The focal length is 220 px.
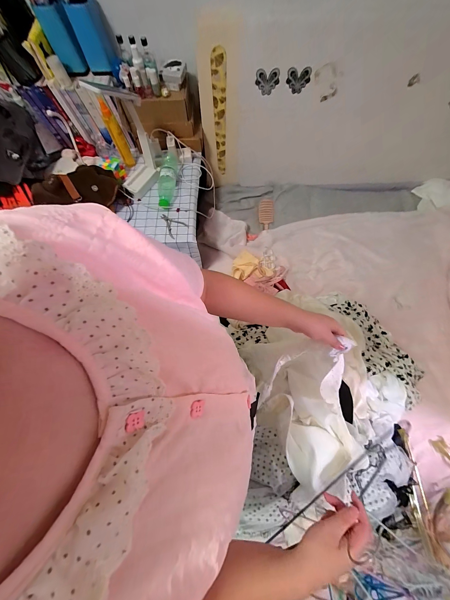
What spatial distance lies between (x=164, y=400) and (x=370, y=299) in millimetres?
1012

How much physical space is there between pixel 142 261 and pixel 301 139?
3.403 ft

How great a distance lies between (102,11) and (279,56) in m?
0.588

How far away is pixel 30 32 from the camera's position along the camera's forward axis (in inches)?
23.38

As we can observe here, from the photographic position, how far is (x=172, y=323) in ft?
0.745

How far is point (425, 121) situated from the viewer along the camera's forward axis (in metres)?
0.858

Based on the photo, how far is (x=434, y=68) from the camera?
722mm

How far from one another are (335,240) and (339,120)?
464 millimetres

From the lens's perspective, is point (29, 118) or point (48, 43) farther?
point (29, 118)

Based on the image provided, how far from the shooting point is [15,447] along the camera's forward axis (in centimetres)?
13.2

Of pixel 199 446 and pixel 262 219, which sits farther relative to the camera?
pixel 262 219

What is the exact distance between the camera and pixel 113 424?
0.168m

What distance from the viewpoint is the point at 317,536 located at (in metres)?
0.306

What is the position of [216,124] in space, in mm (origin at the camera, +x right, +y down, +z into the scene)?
(-34, -686, 864)

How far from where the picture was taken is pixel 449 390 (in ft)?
2.663

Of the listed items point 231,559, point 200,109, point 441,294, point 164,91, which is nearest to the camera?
point 231,559

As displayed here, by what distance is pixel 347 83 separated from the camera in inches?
29.56

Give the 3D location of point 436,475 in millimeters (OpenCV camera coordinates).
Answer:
(687, 568, 716)

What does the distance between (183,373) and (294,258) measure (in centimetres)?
97.7

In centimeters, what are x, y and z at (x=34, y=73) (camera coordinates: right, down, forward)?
(-56.6, -67.1, 65.5)

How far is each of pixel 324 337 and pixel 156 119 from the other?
36.93 inches

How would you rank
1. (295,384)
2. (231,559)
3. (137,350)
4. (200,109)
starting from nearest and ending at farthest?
(137,350) → (231,559) → (295,384) → (200,109)

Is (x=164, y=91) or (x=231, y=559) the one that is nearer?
(x=231, y=559)
